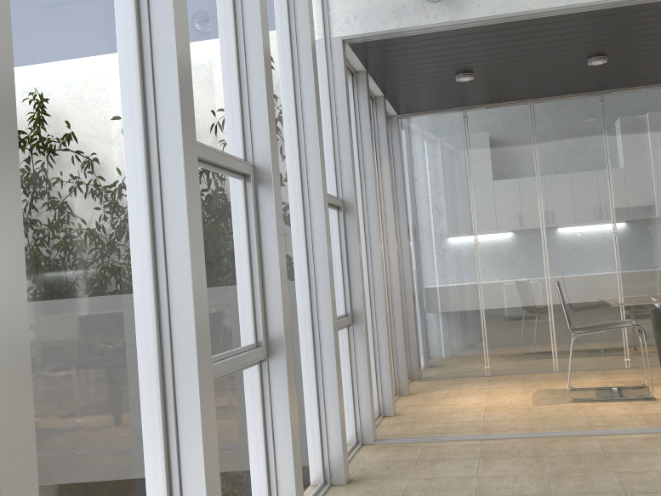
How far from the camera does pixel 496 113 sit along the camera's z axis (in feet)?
24.6

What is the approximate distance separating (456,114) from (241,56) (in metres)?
4.66

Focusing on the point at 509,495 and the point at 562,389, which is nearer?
the point at 509,495

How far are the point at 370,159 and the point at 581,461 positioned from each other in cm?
281

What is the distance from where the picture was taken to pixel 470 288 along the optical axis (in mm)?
7489

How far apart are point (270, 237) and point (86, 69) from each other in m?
1.31

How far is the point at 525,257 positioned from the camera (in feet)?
24.3

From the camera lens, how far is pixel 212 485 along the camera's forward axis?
2.31 metres

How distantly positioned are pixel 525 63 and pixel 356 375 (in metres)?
2.90

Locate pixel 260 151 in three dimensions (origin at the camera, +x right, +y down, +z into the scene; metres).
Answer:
(-0.30, -0.41, 3.21)

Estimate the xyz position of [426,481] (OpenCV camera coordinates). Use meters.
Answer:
(0.51, 1.22, 3.96)

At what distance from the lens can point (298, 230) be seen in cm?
397

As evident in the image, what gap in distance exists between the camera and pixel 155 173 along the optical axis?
2.31 m

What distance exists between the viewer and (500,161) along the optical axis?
7.47 meters

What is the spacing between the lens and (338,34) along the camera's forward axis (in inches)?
198

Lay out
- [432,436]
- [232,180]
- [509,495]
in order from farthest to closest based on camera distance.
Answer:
[432,436]
[509,495]
[232,180]

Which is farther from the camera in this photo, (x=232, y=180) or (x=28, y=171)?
(x=232, y=180)

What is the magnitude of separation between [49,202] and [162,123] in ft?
1.97

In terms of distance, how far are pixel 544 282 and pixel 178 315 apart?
5692 mm

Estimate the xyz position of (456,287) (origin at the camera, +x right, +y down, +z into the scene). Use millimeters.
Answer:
(1264, 401, 7532)

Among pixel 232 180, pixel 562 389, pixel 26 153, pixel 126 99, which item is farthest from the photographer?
pixel 562 389

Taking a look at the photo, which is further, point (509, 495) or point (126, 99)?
point (509, 495)

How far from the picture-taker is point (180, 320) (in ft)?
7.53
